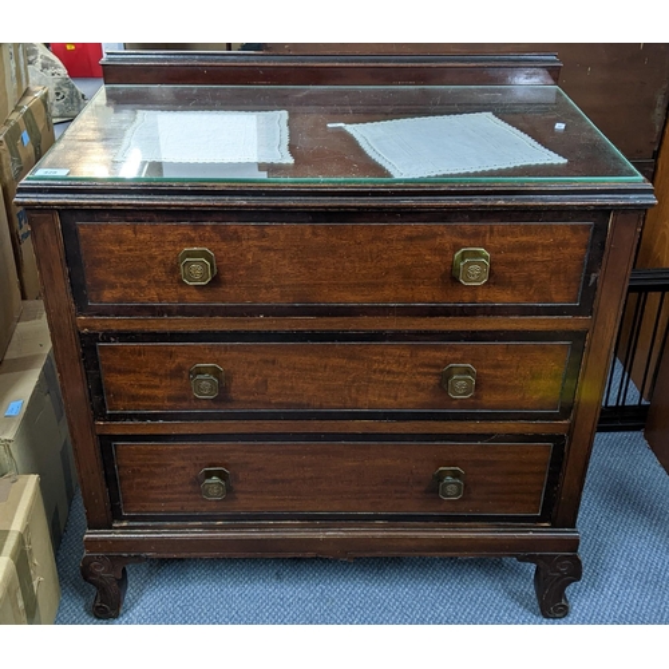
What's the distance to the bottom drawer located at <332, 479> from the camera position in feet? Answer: It's 6.2 feet away.
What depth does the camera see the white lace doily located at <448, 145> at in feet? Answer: The camera is 5.7 feet from the white lace doily located at <448, 145>.
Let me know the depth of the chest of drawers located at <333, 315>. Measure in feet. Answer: Around 5.7 feet.
